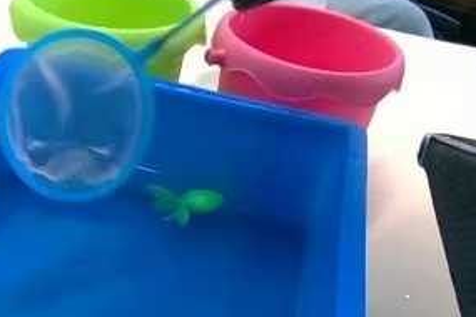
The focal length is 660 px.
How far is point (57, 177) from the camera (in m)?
0.300
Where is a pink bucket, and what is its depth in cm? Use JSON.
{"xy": [299, 42], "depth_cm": 42.9}
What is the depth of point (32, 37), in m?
0.350
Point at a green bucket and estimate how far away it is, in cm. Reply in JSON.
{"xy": [137, 9], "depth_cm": 44.8}
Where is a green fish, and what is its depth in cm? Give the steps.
Pixel: (199, 201)
Edges: (156, 204), (216, 210)
Size in the image = √((216 - 156)² + (210 - 204)²) = 60 px
Real size ≈ 3.3 cm
Depth = focal length × real size / size in the image = 660 × 3.3 / 60 = 36.3 cm
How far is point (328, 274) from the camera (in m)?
0.263
